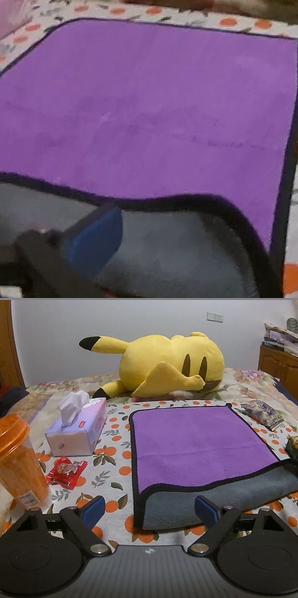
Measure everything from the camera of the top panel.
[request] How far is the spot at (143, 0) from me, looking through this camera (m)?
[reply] 0.581 meters
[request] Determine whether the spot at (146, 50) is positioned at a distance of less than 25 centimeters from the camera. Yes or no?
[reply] no
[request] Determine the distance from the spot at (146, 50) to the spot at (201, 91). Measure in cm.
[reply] 9.6 centimeters
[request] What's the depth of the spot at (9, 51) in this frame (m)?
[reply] 0.446 meters
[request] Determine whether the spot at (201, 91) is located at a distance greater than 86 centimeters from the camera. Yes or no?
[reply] no
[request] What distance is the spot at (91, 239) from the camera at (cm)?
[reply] 11.6 centimeters
